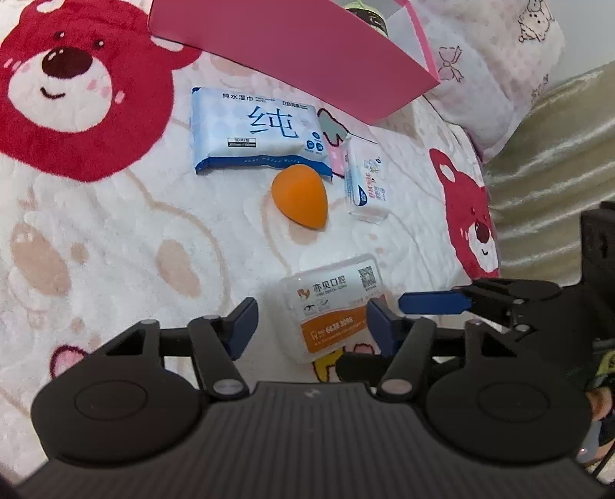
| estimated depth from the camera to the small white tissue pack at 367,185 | 26.5 cm |
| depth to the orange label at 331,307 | 19.4 cm |
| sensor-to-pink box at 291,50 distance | 22.5 cm |
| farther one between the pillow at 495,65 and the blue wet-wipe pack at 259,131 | the pillow |
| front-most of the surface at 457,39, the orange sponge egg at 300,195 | the orange sponge egg at 300,195 |
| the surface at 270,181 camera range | 23.0 cm |
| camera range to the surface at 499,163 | 75.0 cm |
